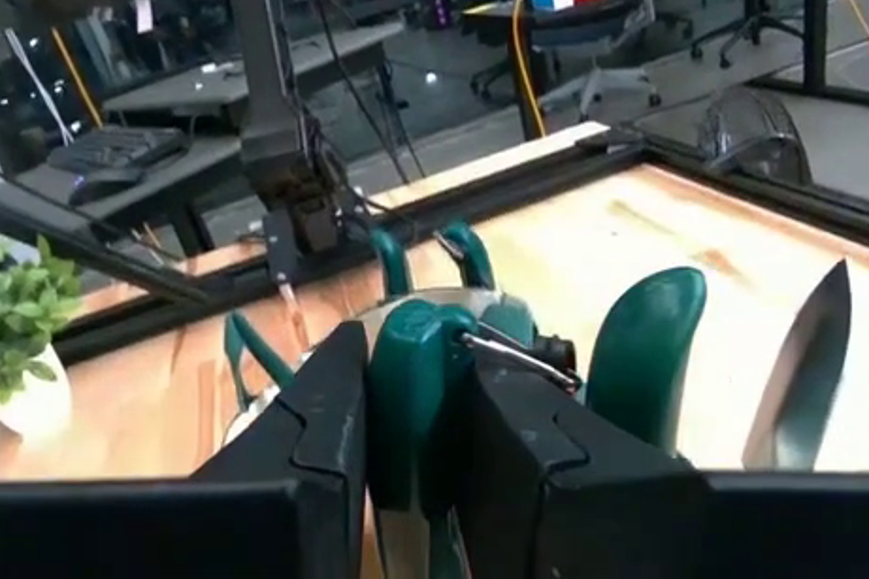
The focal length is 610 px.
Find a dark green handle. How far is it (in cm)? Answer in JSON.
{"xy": [466, 249], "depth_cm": 25.8}
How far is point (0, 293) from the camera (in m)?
0.487
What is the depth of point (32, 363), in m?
0.492
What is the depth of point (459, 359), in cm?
8.7
